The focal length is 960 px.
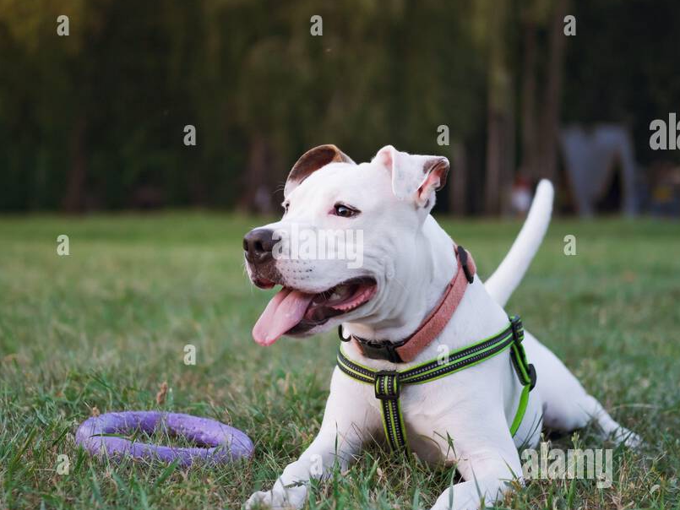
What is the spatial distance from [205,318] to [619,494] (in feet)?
12.7

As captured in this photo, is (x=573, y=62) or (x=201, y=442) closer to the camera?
(x=201, y=442)

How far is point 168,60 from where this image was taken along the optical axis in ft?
74.3

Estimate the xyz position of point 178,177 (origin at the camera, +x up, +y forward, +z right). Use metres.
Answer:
(2.78, 34.57, -5.82)

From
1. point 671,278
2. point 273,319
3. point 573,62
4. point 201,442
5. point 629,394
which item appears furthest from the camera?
point 573,62

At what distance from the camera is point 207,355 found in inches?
195

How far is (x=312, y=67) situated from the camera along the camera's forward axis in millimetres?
17359

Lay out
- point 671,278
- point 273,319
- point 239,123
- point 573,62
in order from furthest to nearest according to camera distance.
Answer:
1. point 573,62
2. point 239,123
3. point 671,278
4. point 273,319

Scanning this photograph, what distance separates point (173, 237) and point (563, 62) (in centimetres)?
1751

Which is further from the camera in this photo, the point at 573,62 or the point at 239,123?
the point at 573,62

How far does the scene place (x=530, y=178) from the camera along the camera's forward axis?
28.3 meters

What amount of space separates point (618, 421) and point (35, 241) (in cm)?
1148

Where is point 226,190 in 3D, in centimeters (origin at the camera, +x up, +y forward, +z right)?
(243, 3616, -427)

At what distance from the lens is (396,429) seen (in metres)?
2.93

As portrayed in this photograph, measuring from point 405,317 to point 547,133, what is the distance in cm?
2491

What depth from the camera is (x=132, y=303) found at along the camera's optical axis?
6920 mm

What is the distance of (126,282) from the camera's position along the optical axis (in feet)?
27.3

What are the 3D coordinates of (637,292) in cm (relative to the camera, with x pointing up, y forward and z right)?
(-32, 824, 253)

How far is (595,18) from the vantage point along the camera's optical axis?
1094 inches

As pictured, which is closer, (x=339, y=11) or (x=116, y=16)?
(x=339, y=11)

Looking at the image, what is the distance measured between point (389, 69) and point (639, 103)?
15.2 meters

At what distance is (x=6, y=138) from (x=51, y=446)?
23.7 m

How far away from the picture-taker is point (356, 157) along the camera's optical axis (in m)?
19.7
